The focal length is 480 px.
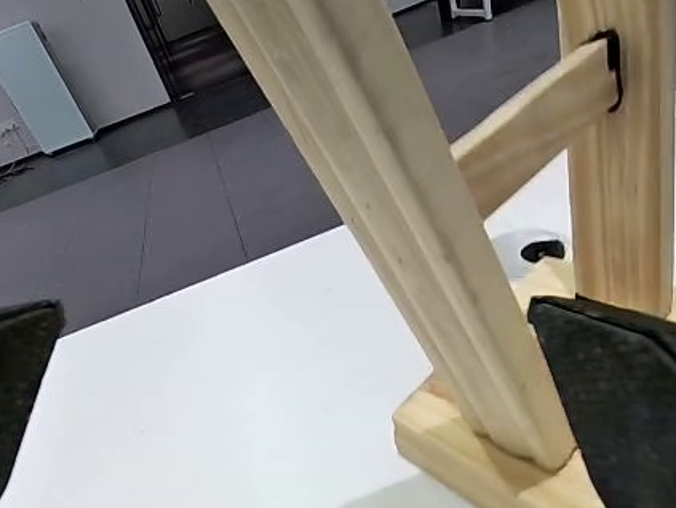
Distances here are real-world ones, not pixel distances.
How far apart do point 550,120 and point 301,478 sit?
20.1cm

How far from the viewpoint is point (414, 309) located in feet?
0.541

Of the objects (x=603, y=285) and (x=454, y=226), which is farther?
(x=603, y=285)

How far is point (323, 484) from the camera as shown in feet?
0.772

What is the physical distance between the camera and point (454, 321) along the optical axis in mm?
152

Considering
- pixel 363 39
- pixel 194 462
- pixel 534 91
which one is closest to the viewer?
pixel 363 39

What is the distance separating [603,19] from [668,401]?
17.5 cm

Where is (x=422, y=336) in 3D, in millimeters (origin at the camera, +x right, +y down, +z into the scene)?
(31, 30, 175)

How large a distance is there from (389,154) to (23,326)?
87 mm

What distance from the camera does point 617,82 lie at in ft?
0.640

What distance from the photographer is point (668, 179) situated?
20.9cm

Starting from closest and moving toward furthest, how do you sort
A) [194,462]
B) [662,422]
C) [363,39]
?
1. [662,422]
2. [363,39]
3. [194,462]

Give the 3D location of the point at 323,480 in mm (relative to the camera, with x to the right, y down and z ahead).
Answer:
(-7, 116, 237)

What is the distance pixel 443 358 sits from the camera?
0.575ft

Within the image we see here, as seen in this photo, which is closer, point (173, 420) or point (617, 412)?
point (617, 412)

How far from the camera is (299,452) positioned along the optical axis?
10.16 inches

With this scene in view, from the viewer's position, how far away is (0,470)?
0.240 feet

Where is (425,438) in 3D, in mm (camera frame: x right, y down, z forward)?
(40, 83, 212)

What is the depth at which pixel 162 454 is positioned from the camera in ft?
0.938

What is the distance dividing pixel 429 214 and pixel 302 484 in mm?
174

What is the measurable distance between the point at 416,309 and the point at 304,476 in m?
0.134

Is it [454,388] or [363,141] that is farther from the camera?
[454,388]

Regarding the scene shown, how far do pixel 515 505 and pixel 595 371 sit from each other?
0.436 feet
